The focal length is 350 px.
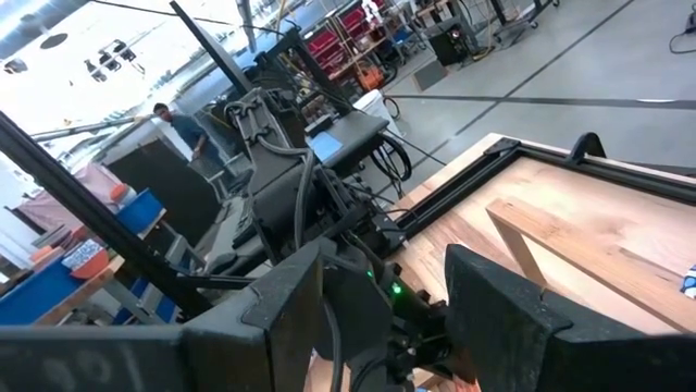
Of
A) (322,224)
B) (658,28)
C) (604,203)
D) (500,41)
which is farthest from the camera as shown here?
(500,41)

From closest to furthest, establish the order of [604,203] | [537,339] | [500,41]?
[537,339], [604,203], [500,41]

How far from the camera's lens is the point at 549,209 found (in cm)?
59.8

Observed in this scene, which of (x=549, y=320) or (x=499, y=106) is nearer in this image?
(x=549, y=320)

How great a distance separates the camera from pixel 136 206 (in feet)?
8.922

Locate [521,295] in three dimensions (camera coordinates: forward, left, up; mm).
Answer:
(71, -34, -20)

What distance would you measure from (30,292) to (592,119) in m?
3.603

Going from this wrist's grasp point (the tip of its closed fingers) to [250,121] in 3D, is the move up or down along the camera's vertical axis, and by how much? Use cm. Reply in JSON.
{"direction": "up", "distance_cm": 9.7}

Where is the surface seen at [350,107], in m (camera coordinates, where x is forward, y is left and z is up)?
(1.555, 0.017, 0.397)

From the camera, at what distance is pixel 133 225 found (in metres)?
2.676

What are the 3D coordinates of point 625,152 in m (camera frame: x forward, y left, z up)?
(1.925, -1.489, 0.246)

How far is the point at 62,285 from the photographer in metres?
2.075

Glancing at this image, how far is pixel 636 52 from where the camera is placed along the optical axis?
106.13 inches

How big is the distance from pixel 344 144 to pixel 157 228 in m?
2.833

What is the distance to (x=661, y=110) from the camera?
202.5cm

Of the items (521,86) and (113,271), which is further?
(521,86)

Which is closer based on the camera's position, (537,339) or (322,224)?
(537,339)

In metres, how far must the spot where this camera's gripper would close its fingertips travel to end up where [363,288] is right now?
0.124

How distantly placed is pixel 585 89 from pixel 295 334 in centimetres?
328.0

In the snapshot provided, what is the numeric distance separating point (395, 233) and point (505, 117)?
2783mm

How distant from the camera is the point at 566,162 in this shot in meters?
0.647

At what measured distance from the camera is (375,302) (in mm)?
231

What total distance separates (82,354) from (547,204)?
680 millimetres

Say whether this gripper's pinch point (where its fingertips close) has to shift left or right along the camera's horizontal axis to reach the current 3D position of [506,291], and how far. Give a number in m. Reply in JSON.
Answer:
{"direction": "right", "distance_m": 0.021}

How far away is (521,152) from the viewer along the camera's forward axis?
0.771 m

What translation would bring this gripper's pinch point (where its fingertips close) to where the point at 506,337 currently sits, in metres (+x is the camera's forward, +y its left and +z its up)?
(-0.039, -0.020, -0.009)

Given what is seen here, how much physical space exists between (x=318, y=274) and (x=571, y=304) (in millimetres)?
58
